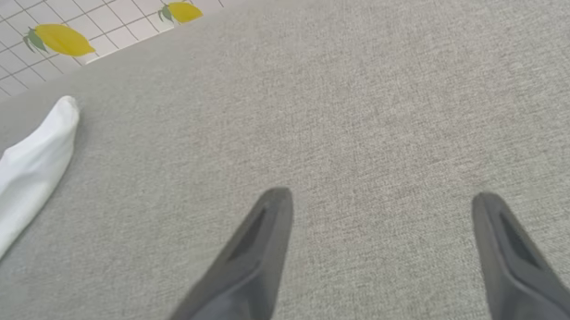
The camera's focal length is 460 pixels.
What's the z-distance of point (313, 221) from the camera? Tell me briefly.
From the viewpoint of this photo, point (313, 221) is 19.8 centimetres away.

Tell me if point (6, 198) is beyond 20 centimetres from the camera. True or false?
True

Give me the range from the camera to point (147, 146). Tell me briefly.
In camera coordinates, point (147, 146) has a depth of 28.9 centimetres.

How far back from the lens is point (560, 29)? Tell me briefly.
The distance between the lens and point (560, 29) is 20.2 centimetres.

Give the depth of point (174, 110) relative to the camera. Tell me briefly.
The camera is separated from point (174, 110) by 30.2 centimetres.

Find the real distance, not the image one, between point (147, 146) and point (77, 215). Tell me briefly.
The actual distance between point (147, 146) and point (77, 215) is close to 5.3 centimetres.

